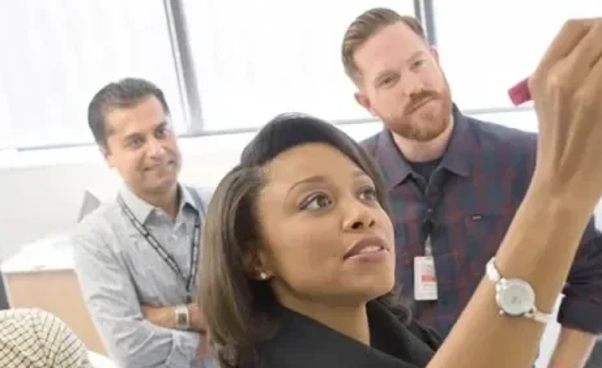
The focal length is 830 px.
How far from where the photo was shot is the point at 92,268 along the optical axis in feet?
6.70

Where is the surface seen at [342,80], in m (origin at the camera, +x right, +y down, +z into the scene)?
(0.20, -0.49, 3.97)

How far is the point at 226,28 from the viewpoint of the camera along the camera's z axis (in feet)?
13.1

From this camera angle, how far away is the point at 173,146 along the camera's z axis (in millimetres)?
2141

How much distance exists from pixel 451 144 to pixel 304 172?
26.3 inches

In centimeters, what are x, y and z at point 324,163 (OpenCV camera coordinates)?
(3, -3, 108)

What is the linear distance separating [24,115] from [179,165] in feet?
8.34

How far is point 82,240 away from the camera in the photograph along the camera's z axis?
2.08 meters

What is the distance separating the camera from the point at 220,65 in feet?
13.4

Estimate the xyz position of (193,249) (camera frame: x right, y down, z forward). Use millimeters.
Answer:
(-270, 166, 2087)

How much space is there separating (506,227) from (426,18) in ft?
7.70

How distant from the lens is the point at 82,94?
4272mm

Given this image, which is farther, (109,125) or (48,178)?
(48,178)

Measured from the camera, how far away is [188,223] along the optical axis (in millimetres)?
2112

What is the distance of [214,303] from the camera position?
3.63ft

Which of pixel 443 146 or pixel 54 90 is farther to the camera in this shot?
pixel 54 90

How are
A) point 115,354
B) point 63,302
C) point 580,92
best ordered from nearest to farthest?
point 580,92, point 115,354, point 63,302

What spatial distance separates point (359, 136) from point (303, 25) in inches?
24.3

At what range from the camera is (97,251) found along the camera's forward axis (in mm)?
2040

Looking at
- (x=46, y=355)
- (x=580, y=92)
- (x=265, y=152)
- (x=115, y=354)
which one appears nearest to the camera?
(x=580, y=92)

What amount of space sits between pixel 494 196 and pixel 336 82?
2.43m

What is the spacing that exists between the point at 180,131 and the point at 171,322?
229 centimetres

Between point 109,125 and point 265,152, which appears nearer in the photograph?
point 265,152
